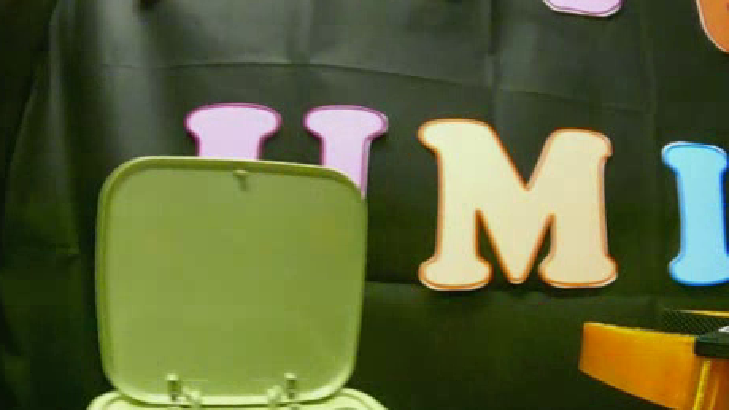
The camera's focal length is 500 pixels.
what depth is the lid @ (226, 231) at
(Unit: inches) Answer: 13.3 in
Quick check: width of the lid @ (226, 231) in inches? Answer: 7.6 in
